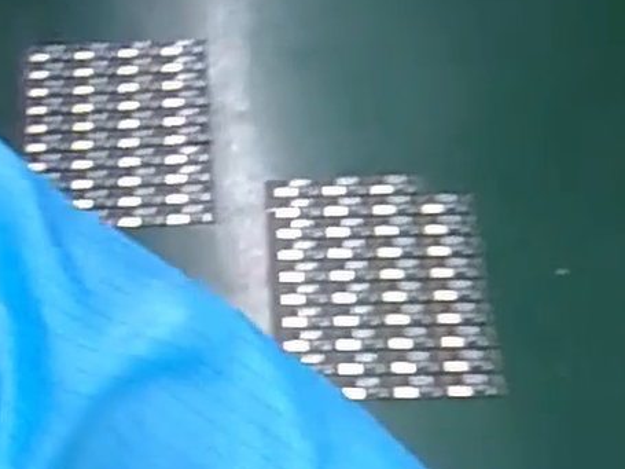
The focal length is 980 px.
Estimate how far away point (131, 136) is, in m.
0.421
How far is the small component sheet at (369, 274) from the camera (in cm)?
38.7
